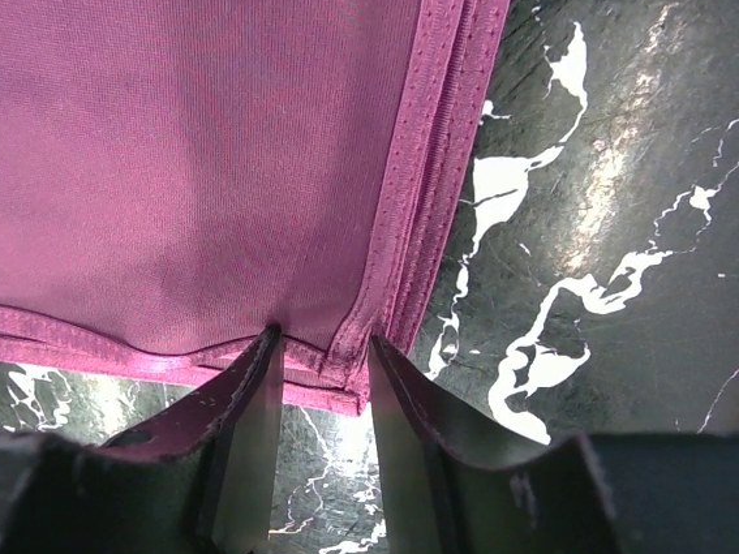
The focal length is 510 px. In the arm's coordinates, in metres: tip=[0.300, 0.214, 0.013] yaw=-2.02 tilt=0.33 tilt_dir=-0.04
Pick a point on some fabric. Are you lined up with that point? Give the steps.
Fabric: at (167, 159)
Spot straight below the gripper: (324, 335)
Offset right in the picture ≈ -0.039 m
Offset up in the picture ≈ 0.053 m
Picture right, in the arm's axes = (cos(yaw), sin(yaw)) = (cos(-2.02), sin(-2.02)) = (-0.434, -0.901)
Picture up, in the arm's axes = (-sin(yaw), cos(yaw)) = (0.901, -0.434)
Move = offset right × picture right + offset up × picture up = -0.039 × (-0.434, -0.901) + 0.053 × (0.901, -0.434) = (0.065, 0.012) m
Target = tip + move = (0.300, 0.214) + (0.065, 0.012) = (0.365, 0.226) m
Length of the move = √(0.065² + 0.012²) = 0.066 m
Lined up (within 0.02 m)? 0.066 ≥ 0.02, so no
